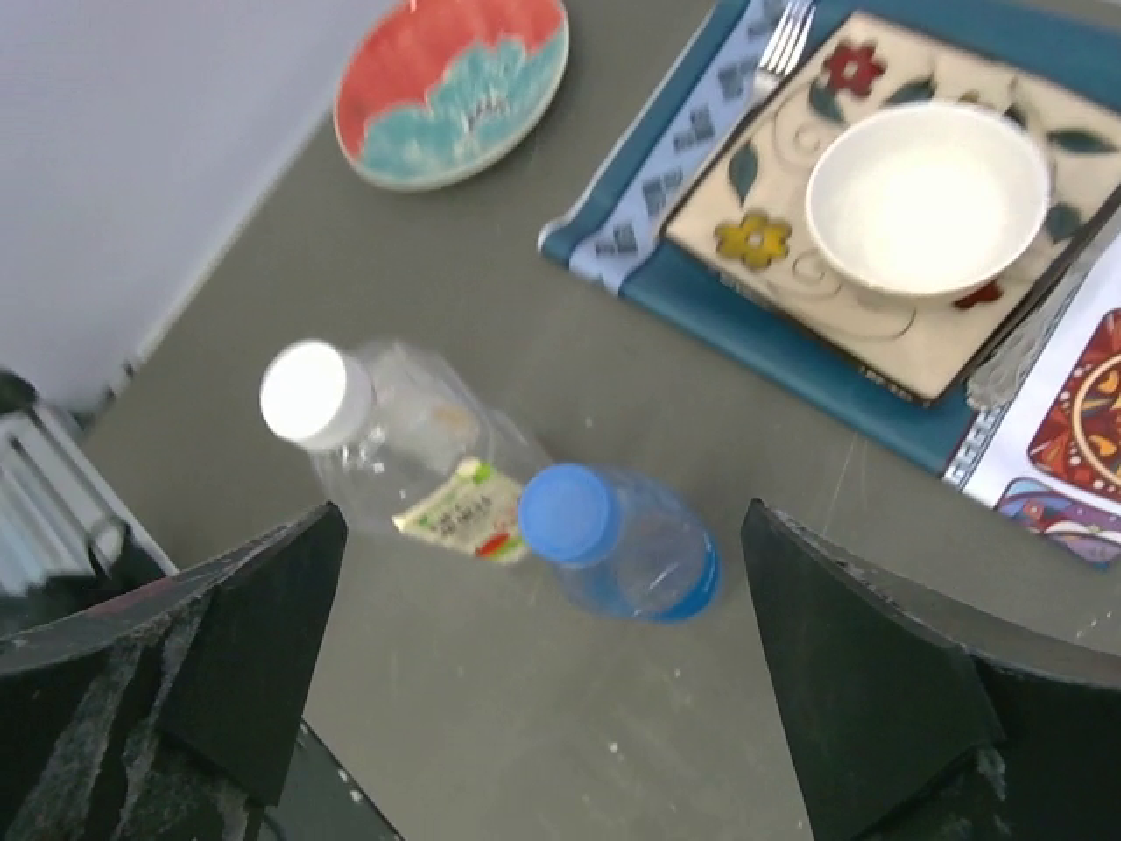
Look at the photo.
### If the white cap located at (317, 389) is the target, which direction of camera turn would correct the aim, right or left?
left

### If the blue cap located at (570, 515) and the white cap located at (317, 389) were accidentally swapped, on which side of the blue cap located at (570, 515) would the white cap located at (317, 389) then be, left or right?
right

